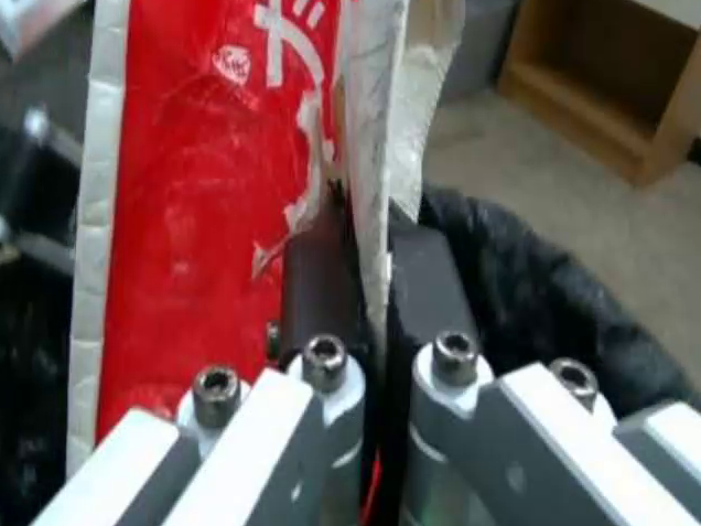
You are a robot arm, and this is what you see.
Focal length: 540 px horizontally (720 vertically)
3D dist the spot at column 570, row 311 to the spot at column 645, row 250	99.6 centimeters
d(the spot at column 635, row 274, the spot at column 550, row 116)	45.0 centimeters
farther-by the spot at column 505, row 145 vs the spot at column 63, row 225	103.2 centimeters
